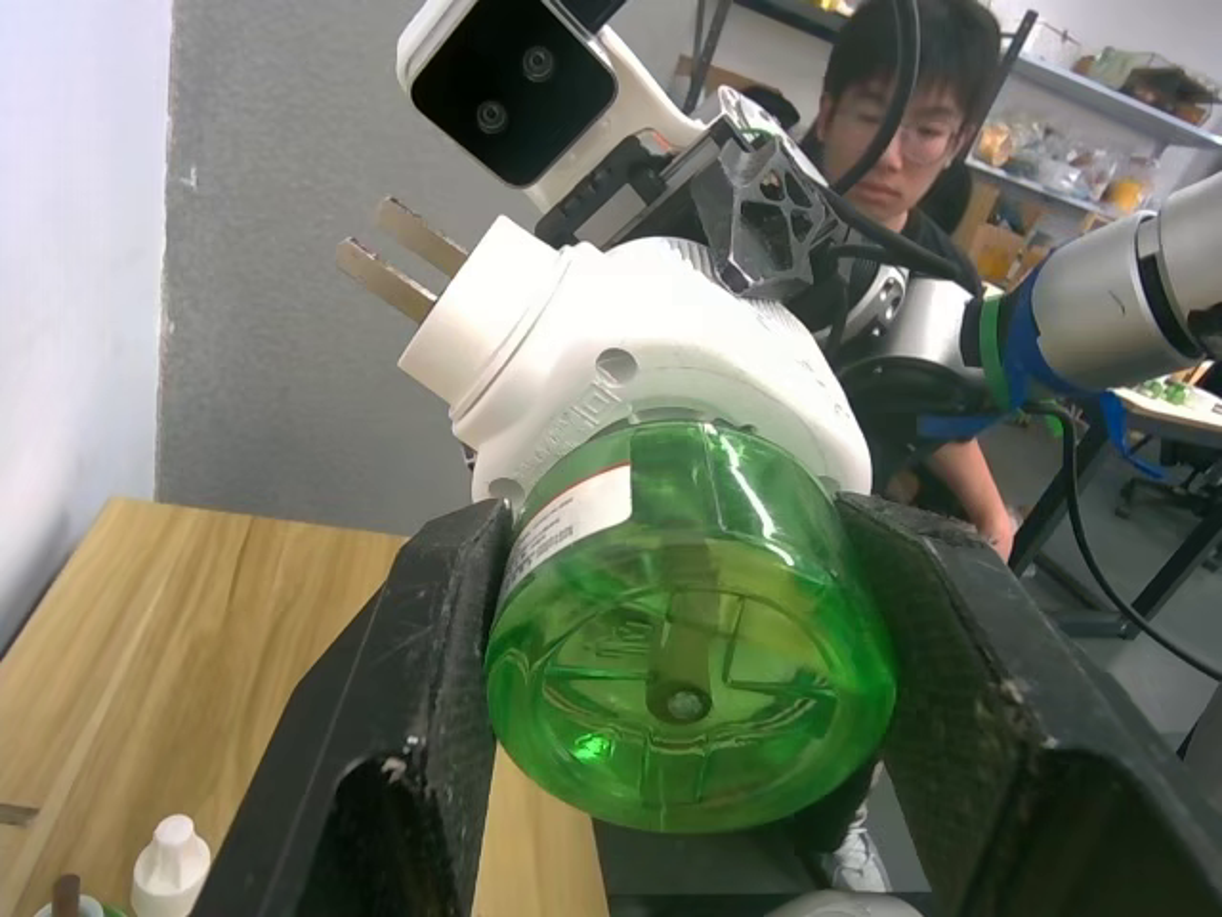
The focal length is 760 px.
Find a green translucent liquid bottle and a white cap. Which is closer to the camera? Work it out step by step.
Green translucent liquid bottle: pixel (694, 679), depth ≈ 8.0 cm
White cap: pixel (172, 868), depth ≈ 26.3 cm
Depths: 8.0 < 26.3
Answer: green translucent liquid bottle
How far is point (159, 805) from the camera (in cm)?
31.4
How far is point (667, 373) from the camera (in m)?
0.104
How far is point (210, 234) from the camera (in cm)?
59.1
